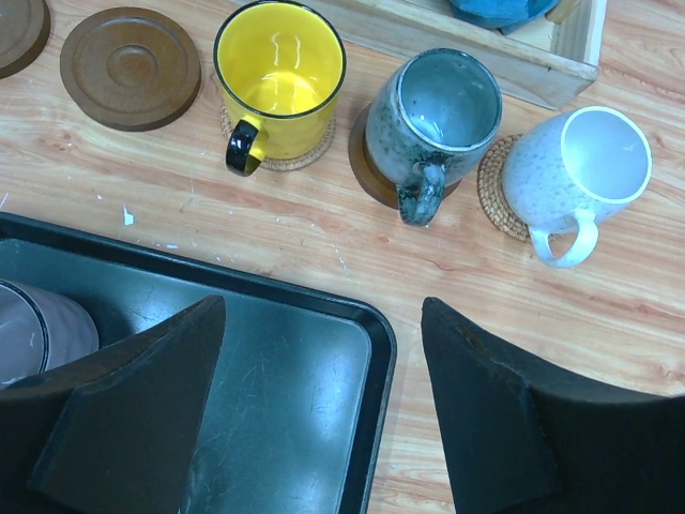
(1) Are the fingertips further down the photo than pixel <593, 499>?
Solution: no
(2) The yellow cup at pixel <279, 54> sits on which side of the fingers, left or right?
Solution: left
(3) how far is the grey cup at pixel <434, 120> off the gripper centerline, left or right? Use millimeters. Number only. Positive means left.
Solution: -91
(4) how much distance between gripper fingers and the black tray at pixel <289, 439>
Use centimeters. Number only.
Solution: 21.6
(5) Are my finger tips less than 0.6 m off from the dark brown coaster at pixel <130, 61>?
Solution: yes
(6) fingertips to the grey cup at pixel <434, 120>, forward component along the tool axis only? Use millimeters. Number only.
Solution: 249
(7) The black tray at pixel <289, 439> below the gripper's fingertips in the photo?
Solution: yes
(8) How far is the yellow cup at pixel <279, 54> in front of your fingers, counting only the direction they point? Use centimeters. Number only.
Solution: 24.6
